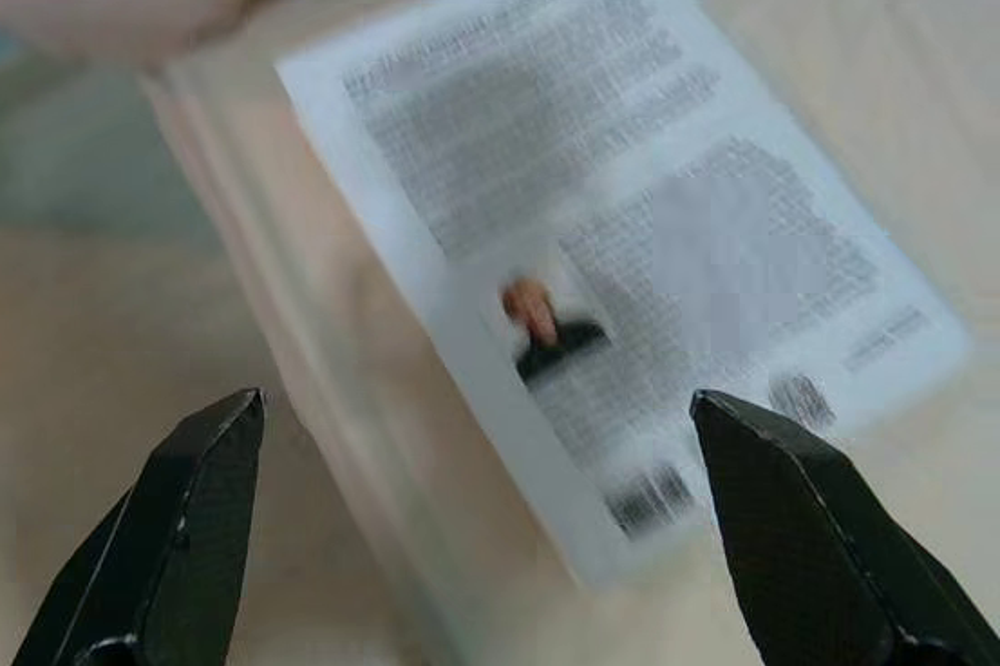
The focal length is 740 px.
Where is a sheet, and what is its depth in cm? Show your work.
Pixel: (608, 223)
Edges: (429, 332), (790, 114)
Span in pixels = √((790 − 429)² + (332 − 114)²) = 422 px
Actual span ≈ 13.9 cm
Distance = focal length × actual span ÷ span in pixels = 740 × 13.9 ÷ 422 = 24.4 cm
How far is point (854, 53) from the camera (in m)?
0.249
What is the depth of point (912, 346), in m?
0.213
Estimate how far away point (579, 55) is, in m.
0.252
